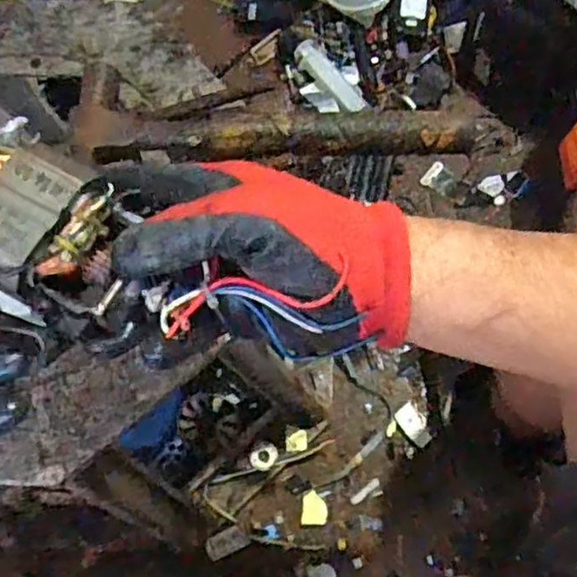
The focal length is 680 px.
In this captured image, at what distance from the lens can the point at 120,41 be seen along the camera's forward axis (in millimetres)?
570

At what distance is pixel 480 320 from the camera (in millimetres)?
294

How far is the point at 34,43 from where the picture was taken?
581 millimetres

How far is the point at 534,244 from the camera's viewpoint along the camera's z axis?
11.61 inches

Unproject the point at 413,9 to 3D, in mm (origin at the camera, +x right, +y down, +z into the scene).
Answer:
(170, -379, 903)

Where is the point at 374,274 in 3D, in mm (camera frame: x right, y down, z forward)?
(38, -6, 297)

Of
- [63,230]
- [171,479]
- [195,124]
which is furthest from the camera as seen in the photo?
[171,479]

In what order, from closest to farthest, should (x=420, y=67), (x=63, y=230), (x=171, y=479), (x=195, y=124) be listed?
(x=63, y=230), (x=195, y=124), (x=171, y=479), (x=420, y=67)

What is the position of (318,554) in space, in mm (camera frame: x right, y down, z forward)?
(34, 297, 771)

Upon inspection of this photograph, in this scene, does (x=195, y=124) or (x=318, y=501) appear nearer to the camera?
(x=195, y=124)

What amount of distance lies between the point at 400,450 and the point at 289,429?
0.441ft

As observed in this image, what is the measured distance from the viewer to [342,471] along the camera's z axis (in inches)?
31.22

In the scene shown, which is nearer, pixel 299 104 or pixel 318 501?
pixel 318 501

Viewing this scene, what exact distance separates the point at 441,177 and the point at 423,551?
45.6 centimetres

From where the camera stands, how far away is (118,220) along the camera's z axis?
1.046 feet

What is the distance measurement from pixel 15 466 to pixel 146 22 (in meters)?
0.36

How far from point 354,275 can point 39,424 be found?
284mm

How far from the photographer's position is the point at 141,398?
0.47 metres

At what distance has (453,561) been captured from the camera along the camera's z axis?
0.76m

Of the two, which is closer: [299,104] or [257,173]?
[257,173]

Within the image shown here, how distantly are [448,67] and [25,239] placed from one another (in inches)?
29.88

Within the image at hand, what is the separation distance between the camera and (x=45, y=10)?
1.946ft

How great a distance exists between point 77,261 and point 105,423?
0.21 meters
